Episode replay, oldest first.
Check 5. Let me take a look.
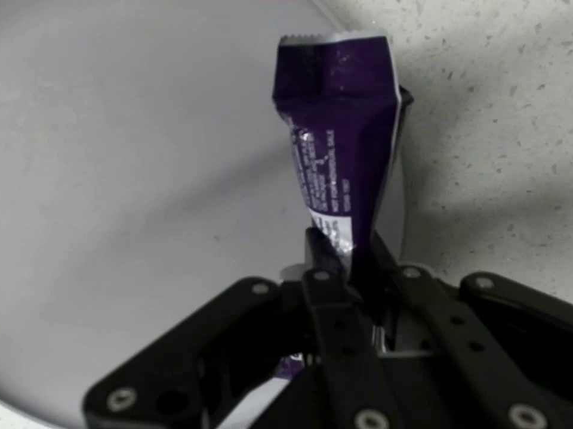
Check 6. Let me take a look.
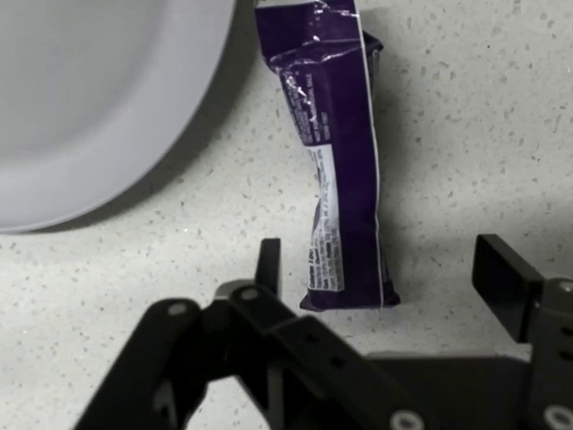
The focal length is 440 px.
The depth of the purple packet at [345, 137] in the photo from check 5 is 122 mm.
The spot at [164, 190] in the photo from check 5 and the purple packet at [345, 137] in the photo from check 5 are 118 mm apart.
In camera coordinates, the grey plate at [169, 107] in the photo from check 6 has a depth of 195 mm.
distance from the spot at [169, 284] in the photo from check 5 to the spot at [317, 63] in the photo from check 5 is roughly 149 mm
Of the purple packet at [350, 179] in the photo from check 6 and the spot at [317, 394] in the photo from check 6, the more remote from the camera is the purple packet at [350, 179] in the photo from check 6.
